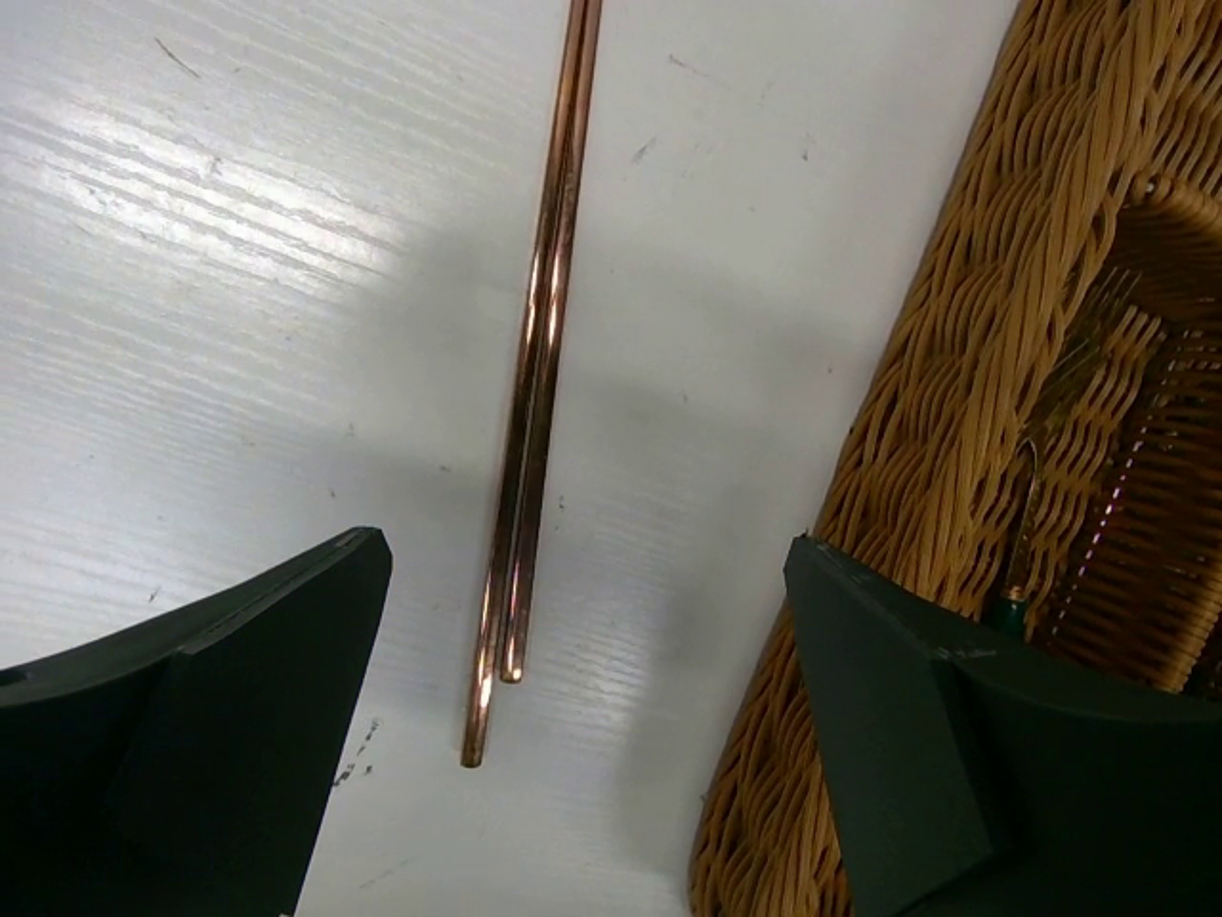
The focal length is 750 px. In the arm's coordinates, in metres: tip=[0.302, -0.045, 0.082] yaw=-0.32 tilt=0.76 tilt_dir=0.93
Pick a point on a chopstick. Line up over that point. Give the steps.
Chopstick: pixel (527, 438)
Where the gripper would land: (522, 482)
Gap right in the picture ≈ 0.001 m
Gap up in the picture ≈ 0.012 m
Picture right, in the arm's axes = (cos(yaw), sin(yaw)) = (cos(-0.32), sin(-0.32)) = (0.949, -0.315)
Picture up, in the arm's axes = (-sin(yaw), cos(yaw)) = (0.315, 0.949)
Move = gap right × picture right + gap up × picture up = 0.001 × (0.949, -0.315) + 0.012 × (0.315, 0.949) = (0.005, 0.011) m
Goal = tip + move = (0.302, -0.045) + (0.005, 0.011) = (0.307, -0.034) m
Distance to move = √(0.005² + 0.011²) = 0.012 m
Lined up before the move (within 0.02 m)? 0.012 < 0.02, so yes
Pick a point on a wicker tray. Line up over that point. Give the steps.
Wicker tray: pixel (1093, 161)
Where the gripper would land: (522, 482)
Gap right in the picture ≈ 0.125 m
Gap up in the picture ≈ 0.083 m
Picture right, in the arm's axes = (cos(yaw), sin(yaw)) = (cos(-0.32), sin(-0.32)) = (0.949, -0.315)
Picture up, in the arm's axes = (-sin(yaw), cos(yaw)) = (0.315, 0.949)
Move = gap right × picture right + gap up × picture up = 0.125 × (0.949, -0.315) + 0.083 × (0.315, 0.949) = (0.145, 0.039) m
Goal = tip + move = (0.302, -0.045) + (0.145, 0.039) = (0.447, -0.006) m
Distance to move = √(0.145² + 0.039²) = 0.150 m
Lined up before the move (within 0.02 m)? 0.150 ≥ 0.02, so no
